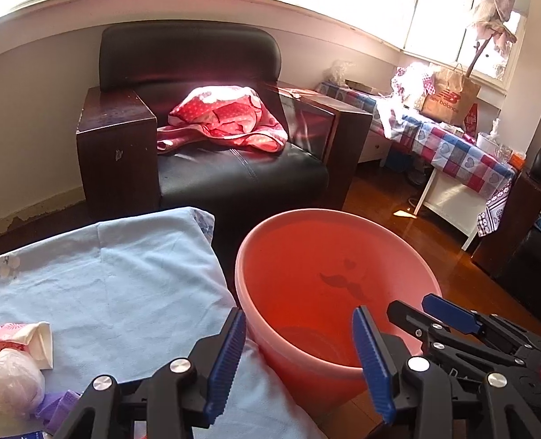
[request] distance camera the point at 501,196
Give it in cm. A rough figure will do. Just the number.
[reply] 95
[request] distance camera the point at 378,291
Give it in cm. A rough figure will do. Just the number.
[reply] 36
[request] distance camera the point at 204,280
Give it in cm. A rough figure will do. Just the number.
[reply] 27
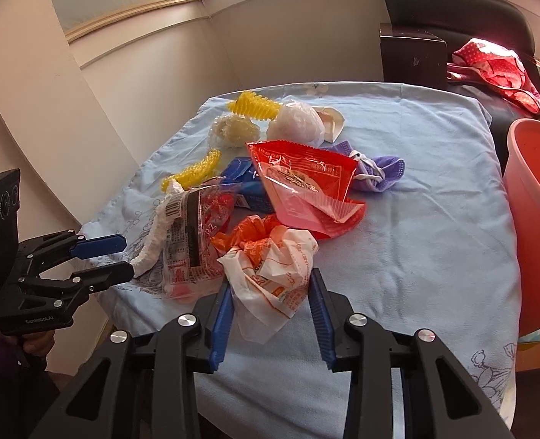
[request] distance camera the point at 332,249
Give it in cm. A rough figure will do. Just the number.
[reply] 17
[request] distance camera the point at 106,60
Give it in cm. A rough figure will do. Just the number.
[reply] 62
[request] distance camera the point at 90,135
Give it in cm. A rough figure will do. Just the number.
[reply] 50
